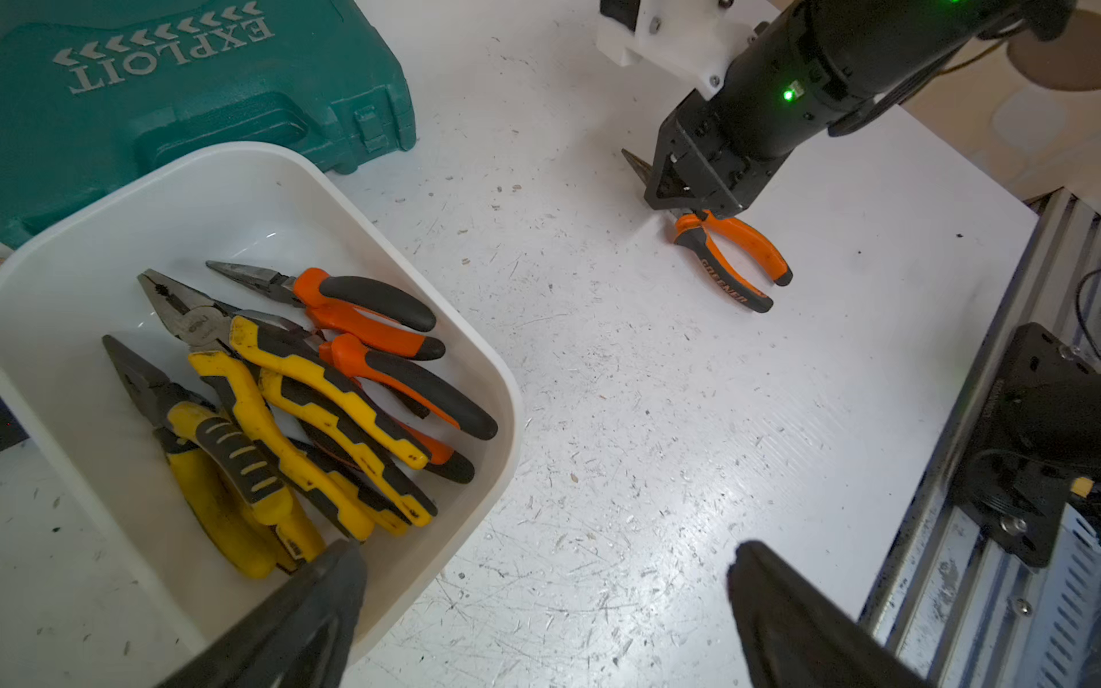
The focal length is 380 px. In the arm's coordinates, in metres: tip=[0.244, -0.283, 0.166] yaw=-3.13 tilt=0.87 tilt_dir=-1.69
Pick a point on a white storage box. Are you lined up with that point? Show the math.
White storage box: pixel (242, 202)
Spot straight below the gripper: (510, 529)
Gap right in the picture ≈ -0.175 m
Gap up in the picture ≈ 0.176 m
Picture right, in the arm's axes = (cos(yaw), sin(yaw)) = (cos(-3.13), sin(-3.13)) = (-1.000, -0.012)
Picture up, in the arm's axes = (-sin(yaw), cos(yaw)) = (0.012, -1.000)
Move = gap right × picture right + gap up × picture up = -0.175 × (-1.000, -0.012) + 0.176 × (0.012, -1.000) = (0.177, -0.174) m
Target = tip + move = (0.244, -0.283) + (0.177, -0.174) = (0.421, -0.457) m
Distance to move = √(0.177² + (-0.174)²) = 0.248 m
Lined up (within 0.02 m)? 0.248 ≥ 0.02, so no
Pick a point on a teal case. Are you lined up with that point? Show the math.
Teal case: pixel (132, 84)
Spot straight below the gripper: (510, 529)
Gap right in the picture ≈ -0.241 m
Gap up in the picture ≈ 0.234 m
Picture right, in the arm's axes = (cos(yaw), sin(yaw)) = (cos(-3.13), sin(-3.13)) = (-1.000, -0.012)
Picture up, in the arm's axes = (-sin(yaw), cos(yaw)) = (0.012, -1.000)
Move = gap right × picture right + gap up × picture up = -0.241 × (-1.000, -0.012) + 0.234 × (0.012, -1.000) = (0.244, -0.231) m
Target = tip + move = (0.244, -0.283) + (0.244, -0.231) = (0.488, -0.514) m
Distance to move = √(0.244² + (-0.231)²) = 0.336 m
Lined up (within 0.02 m)? 0.336 ≥ 0.02, so no
